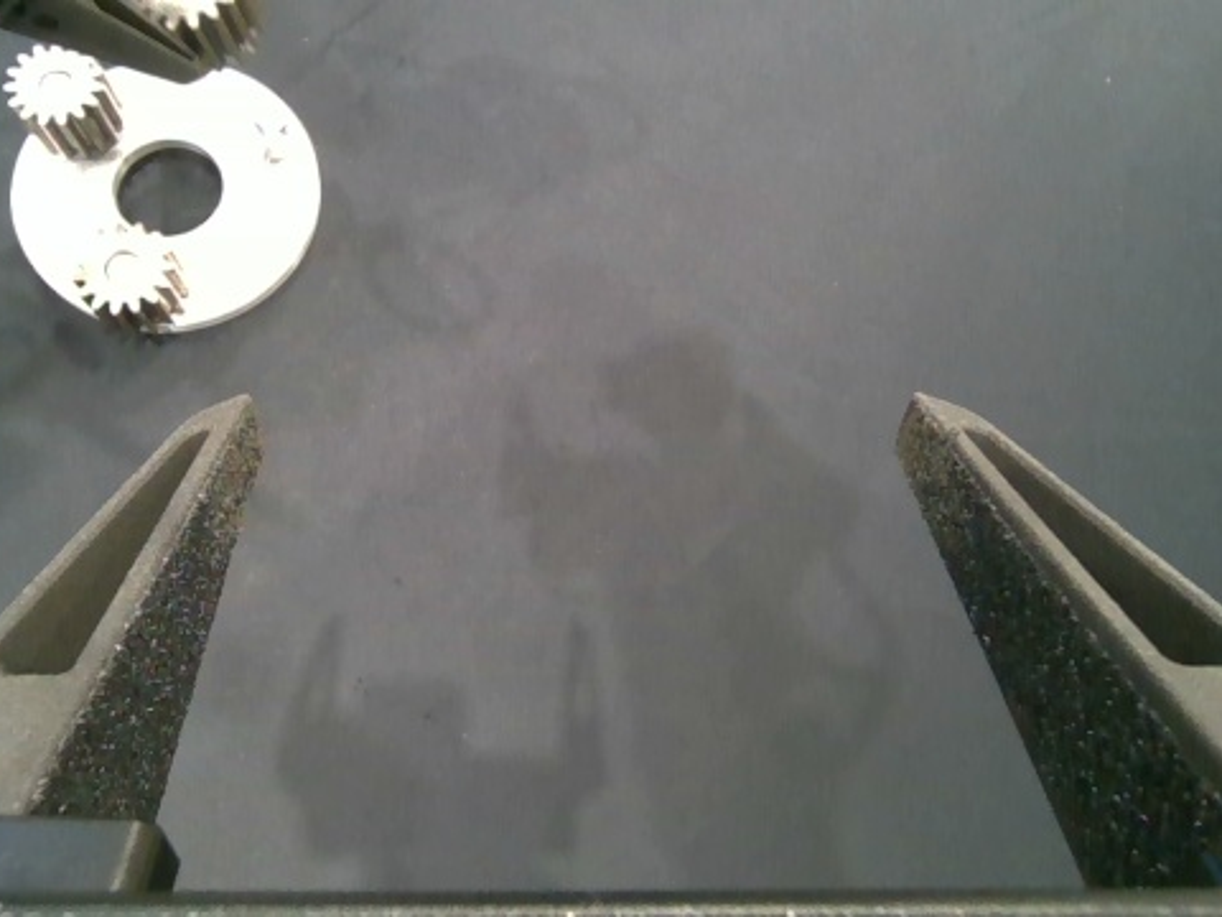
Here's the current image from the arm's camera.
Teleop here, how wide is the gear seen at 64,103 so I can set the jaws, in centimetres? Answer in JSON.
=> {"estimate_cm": 4.0}
